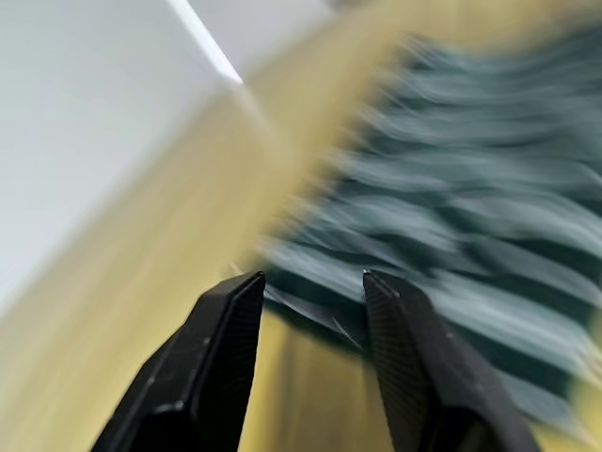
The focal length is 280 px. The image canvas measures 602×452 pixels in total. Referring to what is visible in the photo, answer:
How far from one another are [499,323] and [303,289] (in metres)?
0.082

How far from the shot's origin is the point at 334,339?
0.120 meters

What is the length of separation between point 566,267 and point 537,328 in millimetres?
23

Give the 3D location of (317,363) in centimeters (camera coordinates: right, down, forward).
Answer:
(0.5, 4.9, 11.7)

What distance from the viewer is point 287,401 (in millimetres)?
115

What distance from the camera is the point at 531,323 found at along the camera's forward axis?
0.088 meters

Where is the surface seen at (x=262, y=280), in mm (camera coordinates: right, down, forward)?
(-15, 12, 95)

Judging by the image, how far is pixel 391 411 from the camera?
6.9 centimetres

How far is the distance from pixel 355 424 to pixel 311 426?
0.056 ft

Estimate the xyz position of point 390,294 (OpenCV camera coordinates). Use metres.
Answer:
(0.022, 0.013, 0.076)

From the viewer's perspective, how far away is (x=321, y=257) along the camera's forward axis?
5.92 inches

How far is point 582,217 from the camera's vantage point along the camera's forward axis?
0.099 metres

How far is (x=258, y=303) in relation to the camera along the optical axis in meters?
0.090

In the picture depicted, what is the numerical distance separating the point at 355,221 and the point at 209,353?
0.112 m

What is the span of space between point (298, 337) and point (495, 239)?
90 mm

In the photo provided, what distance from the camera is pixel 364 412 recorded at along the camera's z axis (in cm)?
9.8

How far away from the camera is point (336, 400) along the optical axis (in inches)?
4.14
